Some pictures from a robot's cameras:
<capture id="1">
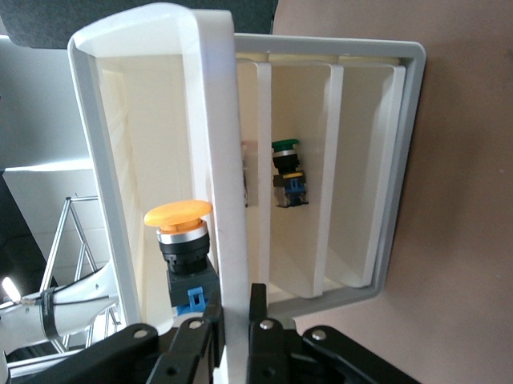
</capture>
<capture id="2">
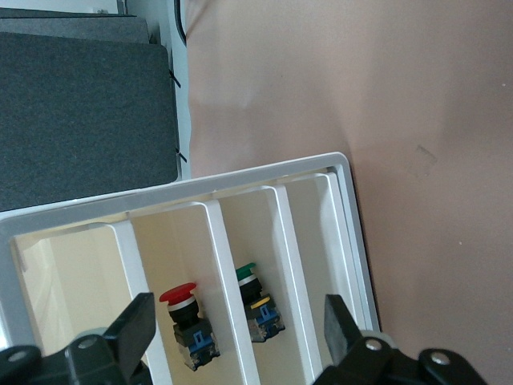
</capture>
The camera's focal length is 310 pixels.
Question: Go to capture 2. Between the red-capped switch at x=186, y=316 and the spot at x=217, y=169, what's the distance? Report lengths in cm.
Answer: 31.7

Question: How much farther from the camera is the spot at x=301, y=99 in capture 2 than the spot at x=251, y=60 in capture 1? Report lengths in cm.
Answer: 11.9

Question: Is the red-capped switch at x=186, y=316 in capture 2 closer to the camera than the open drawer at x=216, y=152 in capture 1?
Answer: no

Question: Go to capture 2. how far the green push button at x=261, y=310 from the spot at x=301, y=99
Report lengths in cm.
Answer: 23.7

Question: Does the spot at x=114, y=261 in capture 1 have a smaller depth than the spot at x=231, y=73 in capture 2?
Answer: yes

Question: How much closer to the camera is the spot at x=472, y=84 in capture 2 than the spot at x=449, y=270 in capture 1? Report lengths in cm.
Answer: 6.5

